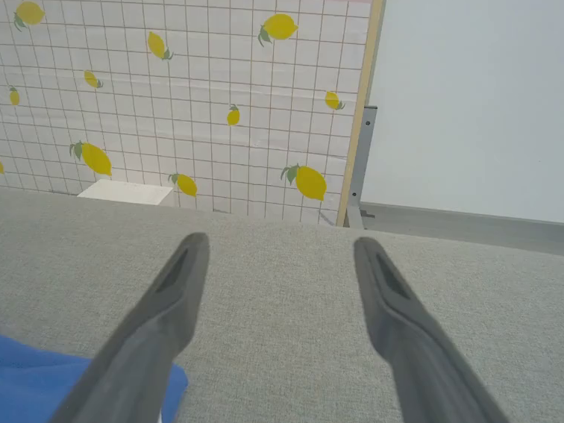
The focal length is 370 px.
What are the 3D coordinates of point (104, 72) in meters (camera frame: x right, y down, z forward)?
(-0.400, -0.311, 0.799)

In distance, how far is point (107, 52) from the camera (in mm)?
776

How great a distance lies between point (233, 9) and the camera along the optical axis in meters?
0.71

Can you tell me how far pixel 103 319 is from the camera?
0.27m

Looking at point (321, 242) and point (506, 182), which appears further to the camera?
point (506, 182)

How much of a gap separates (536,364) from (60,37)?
0.97m

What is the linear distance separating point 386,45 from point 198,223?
0.69m

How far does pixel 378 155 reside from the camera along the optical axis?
984 mm

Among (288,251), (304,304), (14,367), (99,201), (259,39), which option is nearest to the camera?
(14,367)

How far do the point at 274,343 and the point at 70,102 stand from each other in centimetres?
84.0

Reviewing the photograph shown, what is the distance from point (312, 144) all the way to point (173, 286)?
75.5 cm

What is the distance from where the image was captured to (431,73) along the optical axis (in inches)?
34.48

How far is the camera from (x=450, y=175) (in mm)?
986

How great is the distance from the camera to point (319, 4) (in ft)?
2.26

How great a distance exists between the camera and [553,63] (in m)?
0.83

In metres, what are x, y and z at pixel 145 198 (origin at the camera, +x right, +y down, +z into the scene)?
(-0.329, -0.031, 0.863)

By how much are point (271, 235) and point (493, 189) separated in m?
0.83

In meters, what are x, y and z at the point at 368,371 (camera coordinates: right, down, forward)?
(0.059, 0.110, 0.252)

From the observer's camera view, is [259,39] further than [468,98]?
No

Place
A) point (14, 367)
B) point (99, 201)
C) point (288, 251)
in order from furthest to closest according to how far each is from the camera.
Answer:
point (99, 201) > point (288, 251) > point (14, 367)

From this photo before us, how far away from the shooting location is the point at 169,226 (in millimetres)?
396

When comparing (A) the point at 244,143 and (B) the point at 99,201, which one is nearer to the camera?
(B) the point at 99,201

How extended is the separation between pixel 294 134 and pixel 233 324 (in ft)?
1.96
